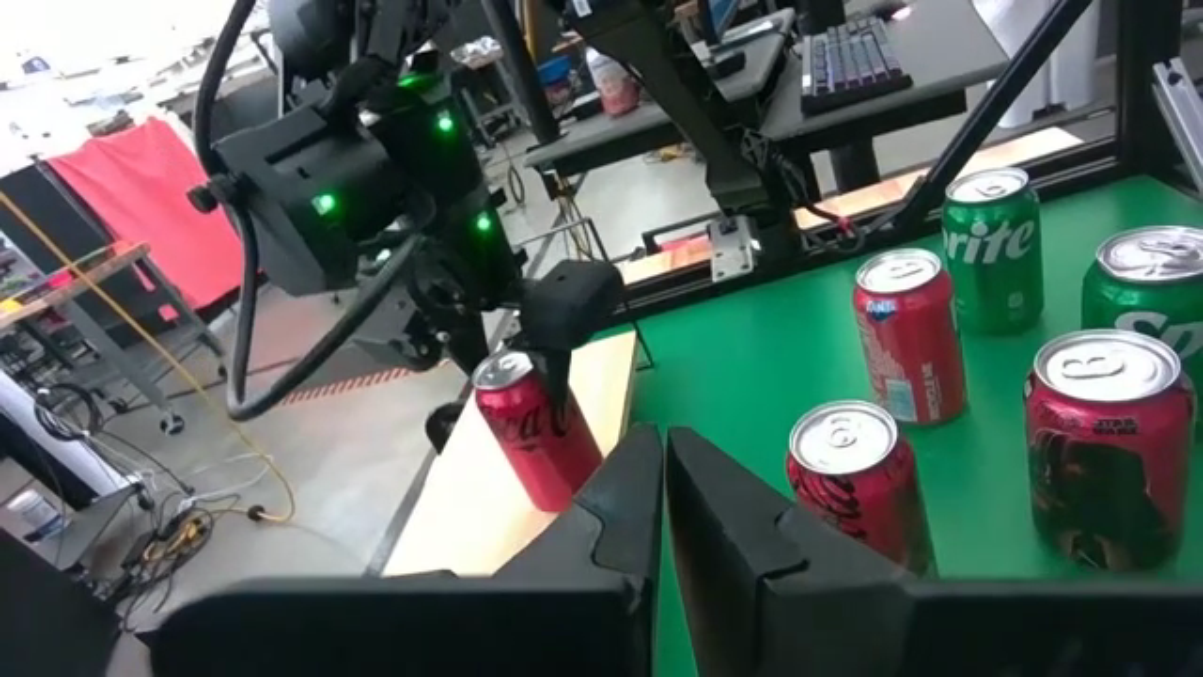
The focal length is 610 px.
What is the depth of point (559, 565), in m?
0.059
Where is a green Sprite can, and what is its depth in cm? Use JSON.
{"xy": [991, 205], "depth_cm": 44.9}
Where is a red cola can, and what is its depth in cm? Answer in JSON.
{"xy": [1109, 395], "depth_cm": 27.5}
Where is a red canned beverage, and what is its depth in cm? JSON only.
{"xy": [850, 461], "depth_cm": 30.2}
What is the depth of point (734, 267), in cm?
73.4
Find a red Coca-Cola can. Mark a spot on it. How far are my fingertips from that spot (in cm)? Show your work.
Where the fingertips would meet: pixel (663, 450), depth ≈ 11.0 cm
Red Coca-Cola can: pixel (540, 431), depth ≈ 41.6 cm
Ahead = object depth - fingertip depth = 41.6 - 11.0 = 30.6 cm
Right of the fingertips ≈ -5.5 cm
Down from the fingertips ≈ 4.0 cm
Straight-line distance = sqrt(ahead^2 + right^2 + down^2) = sqrt(30.6^2 + (-5.5)^2 + 4.0^2) = 31.3 cm
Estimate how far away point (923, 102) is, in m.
0.875
